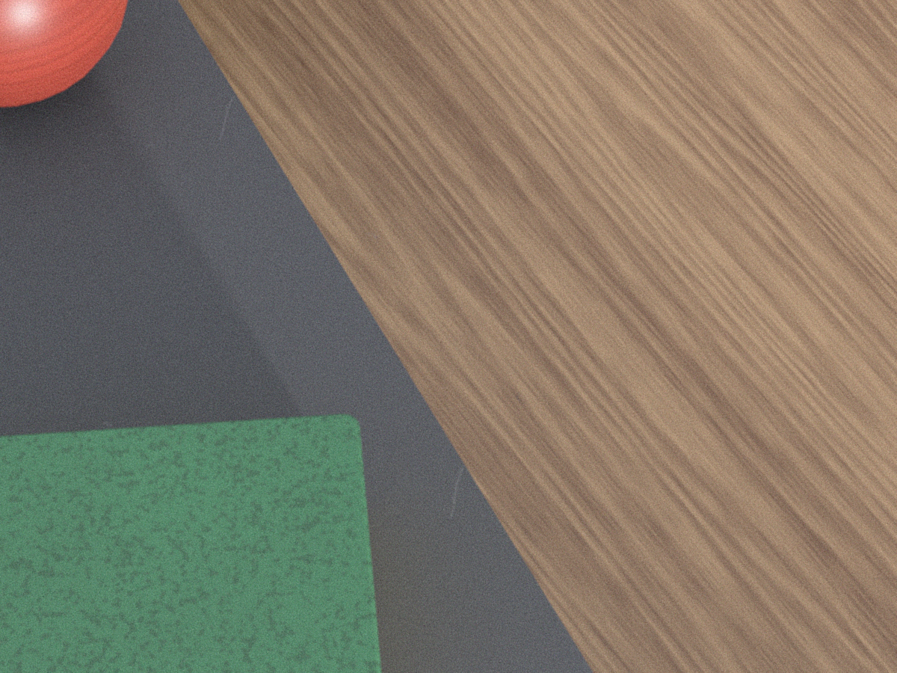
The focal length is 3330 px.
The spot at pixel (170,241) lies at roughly 0.829 meters from the camera.
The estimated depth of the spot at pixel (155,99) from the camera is 0.855 meters.
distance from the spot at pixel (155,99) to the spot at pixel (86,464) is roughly 0.141 meters
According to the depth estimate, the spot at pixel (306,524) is 0.738 meters from the camera.
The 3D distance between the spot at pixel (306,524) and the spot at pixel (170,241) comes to 0.119 meters.
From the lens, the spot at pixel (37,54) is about 0.812 meters away.
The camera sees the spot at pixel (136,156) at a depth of 0.844 meters.
